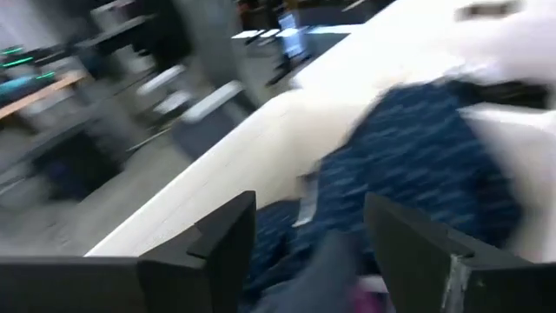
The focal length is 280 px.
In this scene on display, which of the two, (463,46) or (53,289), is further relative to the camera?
(463,46)

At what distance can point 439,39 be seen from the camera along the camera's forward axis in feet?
1.800

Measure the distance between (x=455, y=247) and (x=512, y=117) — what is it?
254mm

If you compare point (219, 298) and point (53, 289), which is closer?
point (53, 289)

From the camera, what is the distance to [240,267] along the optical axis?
0.267 ft

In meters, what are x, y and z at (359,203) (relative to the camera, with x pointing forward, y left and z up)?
(0.258, -0.072, -0.040)

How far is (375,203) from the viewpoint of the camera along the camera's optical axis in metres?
0.094

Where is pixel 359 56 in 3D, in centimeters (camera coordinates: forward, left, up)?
(46.8, -13.1, 17.4)

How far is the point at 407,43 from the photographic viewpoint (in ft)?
1.789

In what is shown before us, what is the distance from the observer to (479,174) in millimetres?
241

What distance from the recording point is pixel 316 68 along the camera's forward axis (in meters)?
0.443

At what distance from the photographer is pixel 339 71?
44.4cm

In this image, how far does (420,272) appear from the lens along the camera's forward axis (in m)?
0.069

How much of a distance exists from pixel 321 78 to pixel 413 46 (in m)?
0.259

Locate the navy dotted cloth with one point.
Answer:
[417,165]

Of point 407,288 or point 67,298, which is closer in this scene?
point 67,298

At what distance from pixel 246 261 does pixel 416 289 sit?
4.8cm

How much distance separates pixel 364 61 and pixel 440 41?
0.195 metres
